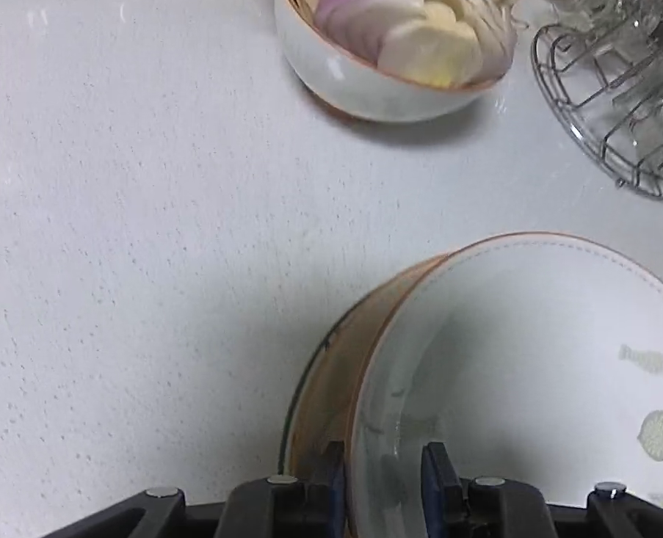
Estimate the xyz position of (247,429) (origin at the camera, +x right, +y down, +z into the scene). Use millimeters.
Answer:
(-32, 59, 200)

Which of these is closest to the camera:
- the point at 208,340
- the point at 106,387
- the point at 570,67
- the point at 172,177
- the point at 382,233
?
the point at 106,387

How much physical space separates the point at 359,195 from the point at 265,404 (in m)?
0.110

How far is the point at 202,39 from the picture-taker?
272 millimetres

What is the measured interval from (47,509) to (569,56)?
0.426m

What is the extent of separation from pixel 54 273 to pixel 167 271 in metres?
0.047

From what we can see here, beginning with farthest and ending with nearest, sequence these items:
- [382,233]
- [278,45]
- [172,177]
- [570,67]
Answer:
[570,67], [278,45], [382,233], [172,177]

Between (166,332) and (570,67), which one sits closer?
(166,332)

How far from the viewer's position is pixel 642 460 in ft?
0.644

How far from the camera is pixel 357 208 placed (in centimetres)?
25.8

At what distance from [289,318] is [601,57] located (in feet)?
0.962

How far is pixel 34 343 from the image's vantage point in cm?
18.6

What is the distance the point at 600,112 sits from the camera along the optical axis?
13.46 inches

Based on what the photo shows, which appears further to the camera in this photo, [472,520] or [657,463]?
[657,463]

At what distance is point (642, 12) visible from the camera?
0.977ft

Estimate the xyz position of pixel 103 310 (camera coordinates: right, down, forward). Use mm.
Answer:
(-88, 14, 200)

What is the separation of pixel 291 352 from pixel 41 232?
11.6 cm

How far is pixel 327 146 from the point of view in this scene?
268 mm

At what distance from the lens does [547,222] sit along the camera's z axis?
0.300 metres

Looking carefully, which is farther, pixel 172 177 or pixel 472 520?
pixel 172 177

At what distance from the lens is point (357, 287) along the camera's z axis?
24.2 cm

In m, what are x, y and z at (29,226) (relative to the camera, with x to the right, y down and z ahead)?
(-0.125, -0.020, 0.202)

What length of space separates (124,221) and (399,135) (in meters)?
0.148
